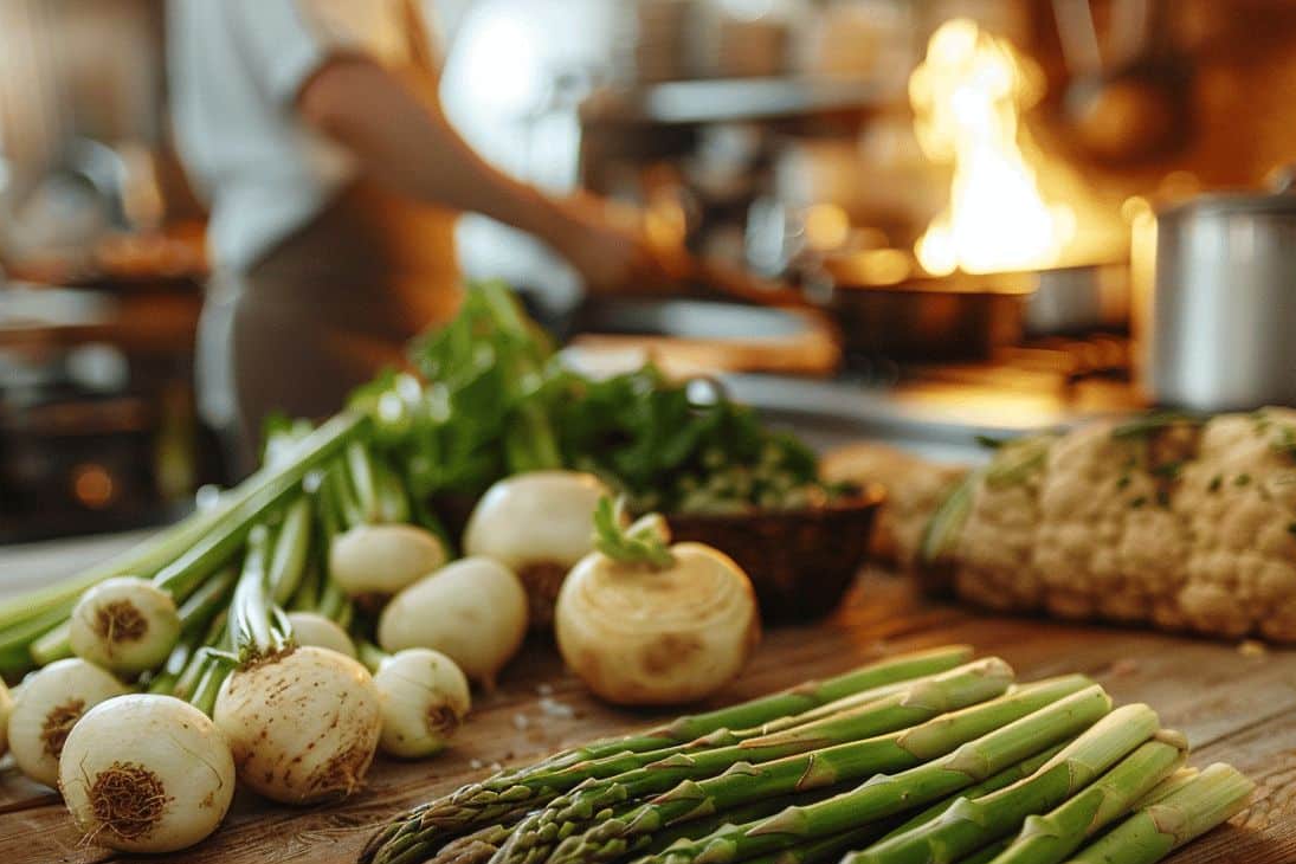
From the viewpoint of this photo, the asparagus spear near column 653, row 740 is 59.8 cm away.
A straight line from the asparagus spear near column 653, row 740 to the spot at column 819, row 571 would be 19.5 cm long.
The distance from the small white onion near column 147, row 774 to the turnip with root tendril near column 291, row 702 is 4.8 cm.
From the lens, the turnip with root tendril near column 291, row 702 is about 60.4 cm away.
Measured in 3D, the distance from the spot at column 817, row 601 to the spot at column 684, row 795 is 23.9 cm.
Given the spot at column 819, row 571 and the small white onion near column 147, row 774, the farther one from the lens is the spot at column 819, row 571.
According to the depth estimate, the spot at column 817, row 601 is 78.7 cm from the camera.
